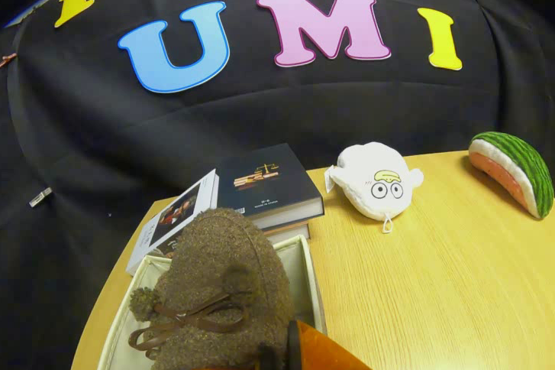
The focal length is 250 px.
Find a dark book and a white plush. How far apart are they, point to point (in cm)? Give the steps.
Dark book: at (267, 189), depth ≈ 40.9 cm
White plush: at (372, 174), depth ≈ 43.2 cm
Gap across the image ≈ 19.4 cm
Depth gap = 43.2 − 40.9 = 2.3 cm
Straight-line distance = √(gap across the image² + depth gap²) = √(19.4² + 2.3²) = 19.5 cm
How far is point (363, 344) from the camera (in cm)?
28.5
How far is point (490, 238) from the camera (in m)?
0.36
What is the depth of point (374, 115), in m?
0.68
